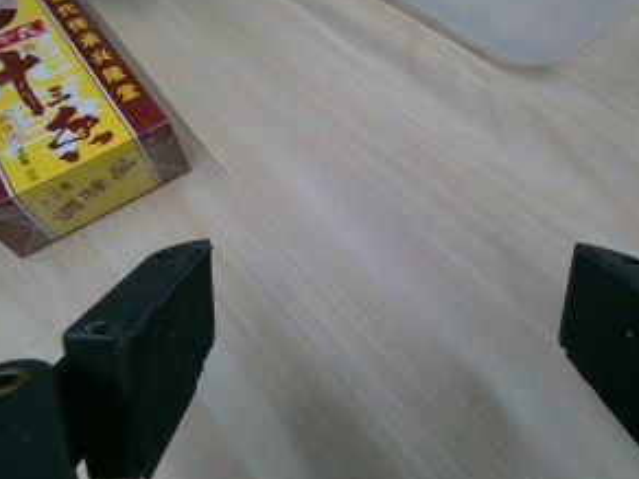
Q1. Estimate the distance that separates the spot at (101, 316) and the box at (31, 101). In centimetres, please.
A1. Estimated: 11.4 cm.

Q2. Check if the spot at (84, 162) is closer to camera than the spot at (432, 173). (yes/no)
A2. yes

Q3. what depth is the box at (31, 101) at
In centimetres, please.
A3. Somewhere near 15.0 cm.

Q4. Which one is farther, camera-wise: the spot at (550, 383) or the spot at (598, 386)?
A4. I'd go with the spot at (550, 383).

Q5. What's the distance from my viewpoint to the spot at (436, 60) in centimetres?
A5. Maybe 19.0 cm.

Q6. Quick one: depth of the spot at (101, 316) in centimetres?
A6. 6.9 cm, roughly.

